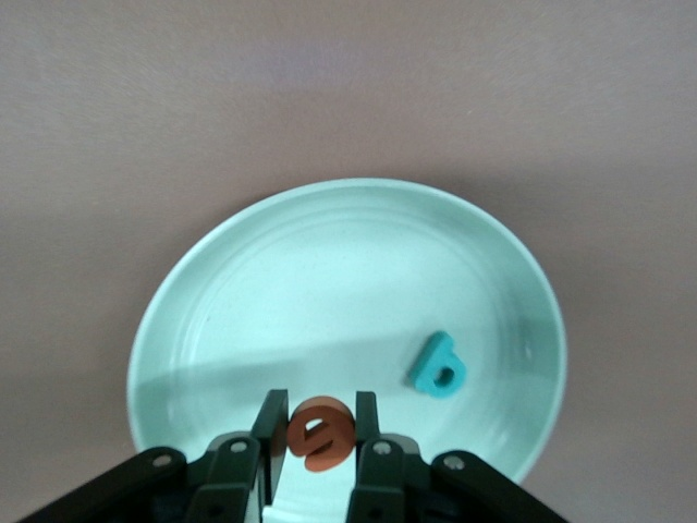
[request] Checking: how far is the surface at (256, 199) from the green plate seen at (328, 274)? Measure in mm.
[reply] 47 millimeters.
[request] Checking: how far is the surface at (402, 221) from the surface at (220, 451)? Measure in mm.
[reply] 120 millimeters.
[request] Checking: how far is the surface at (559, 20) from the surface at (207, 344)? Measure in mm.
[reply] 215 millimeters.
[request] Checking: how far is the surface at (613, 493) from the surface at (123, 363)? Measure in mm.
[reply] 298 millimeters.
